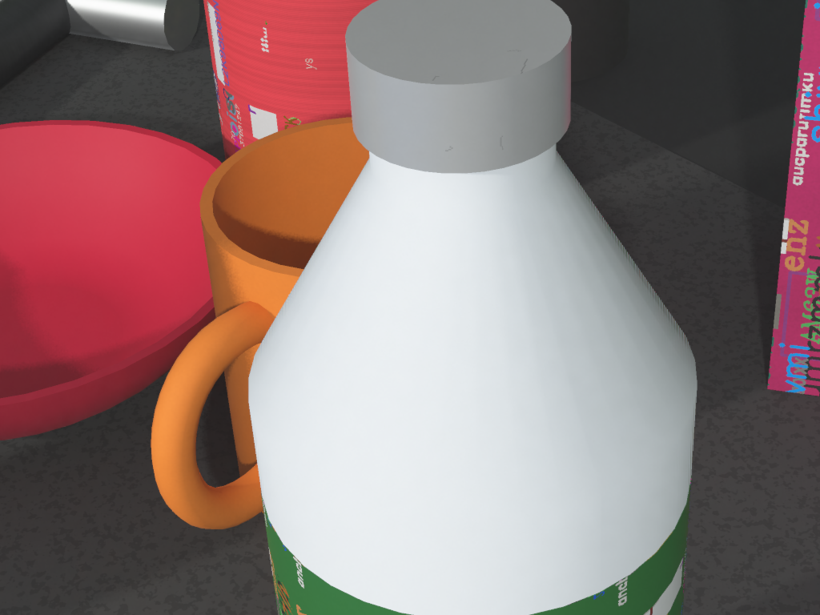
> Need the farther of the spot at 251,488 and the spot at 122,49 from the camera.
The spot at 122,49.
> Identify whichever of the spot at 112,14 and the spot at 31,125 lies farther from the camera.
The spot at 112,14.
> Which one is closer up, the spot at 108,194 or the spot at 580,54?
The spot at 108,194.
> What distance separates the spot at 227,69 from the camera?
49.1 cm.
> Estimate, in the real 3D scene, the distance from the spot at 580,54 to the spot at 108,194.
18.4 cm.
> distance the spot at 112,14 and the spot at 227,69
15.0 cm.
